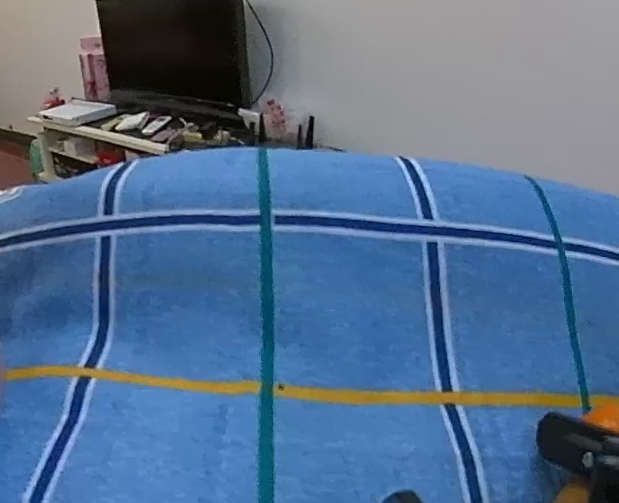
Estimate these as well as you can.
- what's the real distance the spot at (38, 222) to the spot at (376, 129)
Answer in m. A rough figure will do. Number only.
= 1.4
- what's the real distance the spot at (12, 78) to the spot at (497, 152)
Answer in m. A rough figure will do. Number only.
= 3.1
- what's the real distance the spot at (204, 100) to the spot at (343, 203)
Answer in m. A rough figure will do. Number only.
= 1.6
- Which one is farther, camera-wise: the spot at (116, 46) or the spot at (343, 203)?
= spot at (116, 46)
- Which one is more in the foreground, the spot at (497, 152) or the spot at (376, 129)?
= spot at (497, 152)
